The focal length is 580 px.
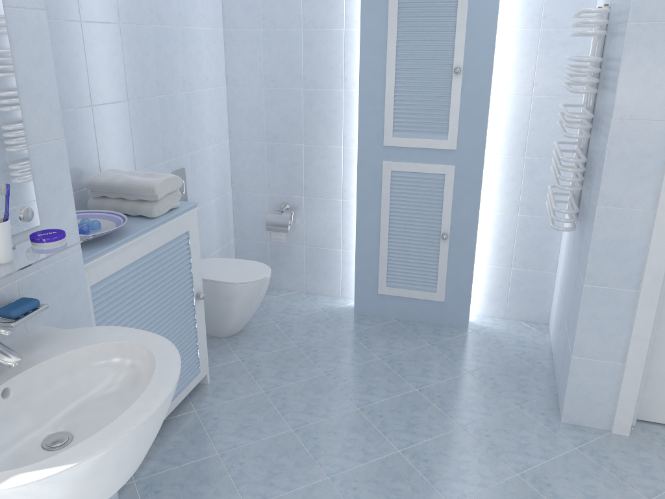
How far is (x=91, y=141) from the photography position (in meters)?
2.46

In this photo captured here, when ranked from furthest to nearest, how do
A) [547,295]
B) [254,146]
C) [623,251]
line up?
[254,146]
[547,295]
[623,251]

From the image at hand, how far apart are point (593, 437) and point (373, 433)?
94cm

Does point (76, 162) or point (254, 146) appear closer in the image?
point (76, 162)

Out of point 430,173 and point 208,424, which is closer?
point 208,424

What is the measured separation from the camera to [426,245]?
3.33 metres

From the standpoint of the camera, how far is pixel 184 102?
313 centimetres

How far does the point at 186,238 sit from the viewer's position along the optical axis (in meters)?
2.52

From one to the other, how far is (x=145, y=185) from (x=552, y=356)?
227cm

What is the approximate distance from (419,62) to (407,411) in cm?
177

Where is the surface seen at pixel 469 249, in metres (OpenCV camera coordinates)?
(0.78, 0.00, 3.27)

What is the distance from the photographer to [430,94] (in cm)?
305

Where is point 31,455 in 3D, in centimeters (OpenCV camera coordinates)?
(-68, 47, 130)

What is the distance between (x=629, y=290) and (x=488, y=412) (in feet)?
2.70

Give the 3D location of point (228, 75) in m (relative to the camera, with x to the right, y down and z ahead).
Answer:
(-0.64, -1.08, 3.55)

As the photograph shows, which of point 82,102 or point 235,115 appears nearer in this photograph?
point 82,102

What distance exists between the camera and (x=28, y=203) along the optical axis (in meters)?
1.51

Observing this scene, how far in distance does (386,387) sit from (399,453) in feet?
1.58

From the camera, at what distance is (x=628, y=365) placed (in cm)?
239

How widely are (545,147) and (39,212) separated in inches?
102

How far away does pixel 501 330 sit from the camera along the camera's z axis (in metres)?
3.41

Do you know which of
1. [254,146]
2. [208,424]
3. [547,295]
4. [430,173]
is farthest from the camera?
[254,146]

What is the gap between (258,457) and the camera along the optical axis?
2346mm
